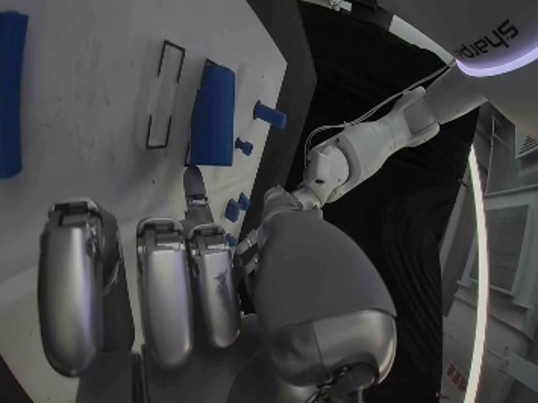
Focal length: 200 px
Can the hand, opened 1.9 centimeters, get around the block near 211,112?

no

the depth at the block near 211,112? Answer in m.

~0.137 meters

